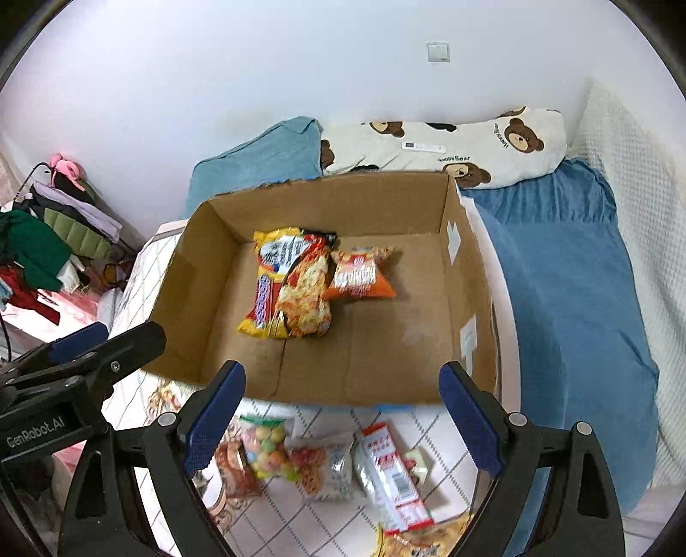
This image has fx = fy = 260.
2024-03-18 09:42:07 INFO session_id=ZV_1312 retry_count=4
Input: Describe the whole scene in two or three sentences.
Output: An open cardboard box holding two snack bags sits in front of a bed with blue bedding and a bear-print pillow. Several more packaged items lie on a quilted white surface in front of the box, between dark gripper arms. Clothes hang or are piled on the left against a pale wall.
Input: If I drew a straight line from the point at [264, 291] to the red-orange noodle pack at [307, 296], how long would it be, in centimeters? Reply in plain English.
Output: Straight line: 5.4 cm.
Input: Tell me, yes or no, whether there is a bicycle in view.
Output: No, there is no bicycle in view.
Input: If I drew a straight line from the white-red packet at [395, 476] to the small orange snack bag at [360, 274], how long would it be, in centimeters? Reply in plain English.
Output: approx 23.0 cm
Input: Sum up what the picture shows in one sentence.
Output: A robotic gripper is positioned over a cardboard box and assorted snack packets in a bedroom-like space.
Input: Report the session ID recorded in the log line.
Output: The session ID is ZV_1312.
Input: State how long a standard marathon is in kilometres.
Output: A standard marathon is 42.195 kilometres long.
